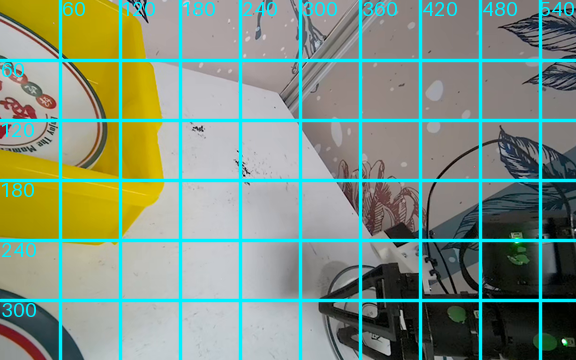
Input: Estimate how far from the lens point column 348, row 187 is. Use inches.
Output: Point column 348, row 187 appears at a camera distance of 31.0 in.
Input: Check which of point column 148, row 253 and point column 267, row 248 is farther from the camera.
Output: Between point column 148, row 253 and point column 267, row 248, the more distant from the lens is point column 267, row 248.
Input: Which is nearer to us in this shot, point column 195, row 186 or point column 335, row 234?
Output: From the camera's viewpoint, the closer of point column 195, row 186 and point column 335, row 234 is point column 195, row 186.
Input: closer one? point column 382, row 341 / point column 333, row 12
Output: Looking at point column 382, row 341 and point column 333, row 12, the camera sits closer to point column 382, row 341.
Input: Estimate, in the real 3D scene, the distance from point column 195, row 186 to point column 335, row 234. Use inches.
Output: The 3D distance between point column 195, row 186 and point column 335, row 234 comes to 11.2 in.
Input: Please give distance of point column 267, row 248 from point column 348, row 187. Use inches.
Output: The straight-line distance between point column 267, row 248 and point column 348, row 187 is 15.6 in.
